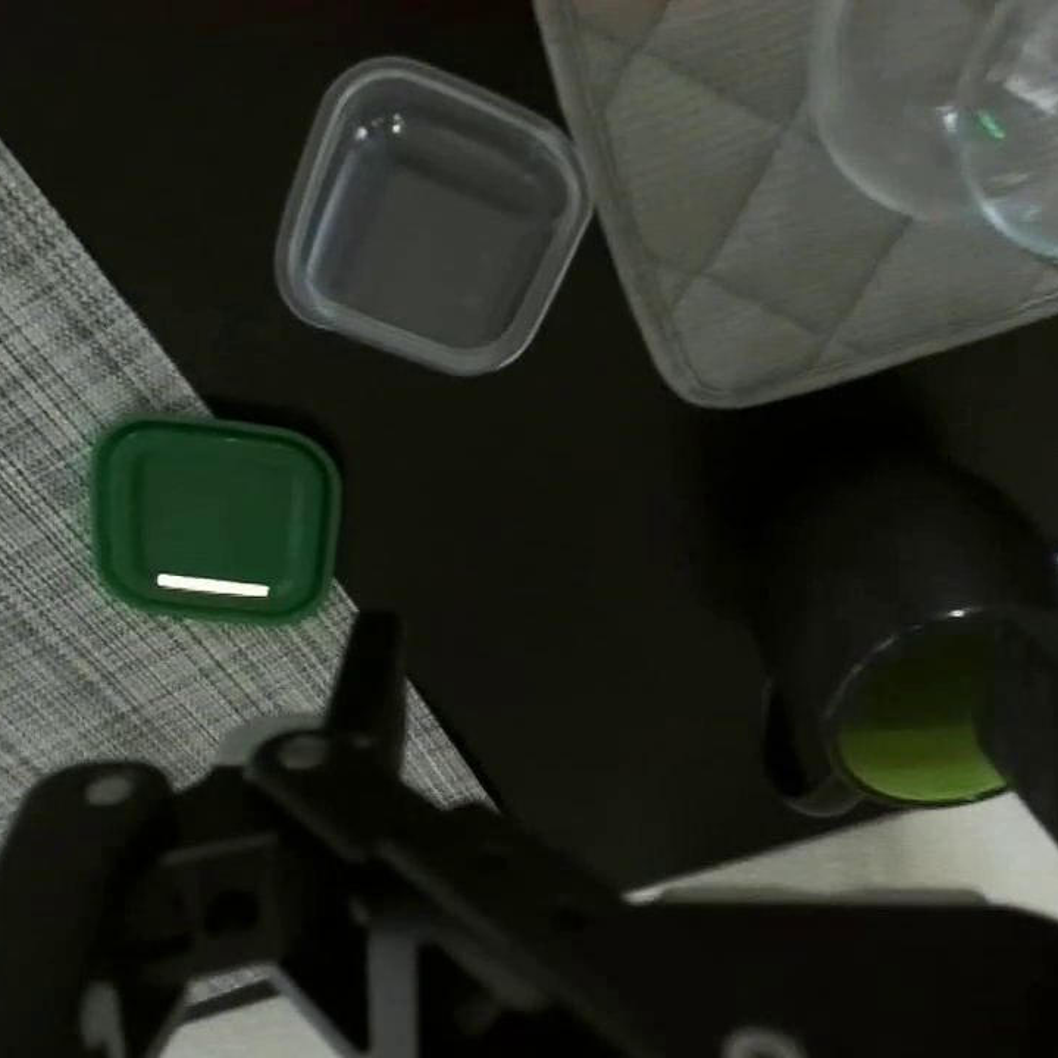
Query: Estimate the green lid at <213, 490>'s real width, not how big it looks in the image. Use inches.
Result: Somewhere near 4 inches.
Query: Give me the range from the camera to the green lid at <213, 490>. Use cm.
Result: Roughly 41 centimetres from the viewpoint.
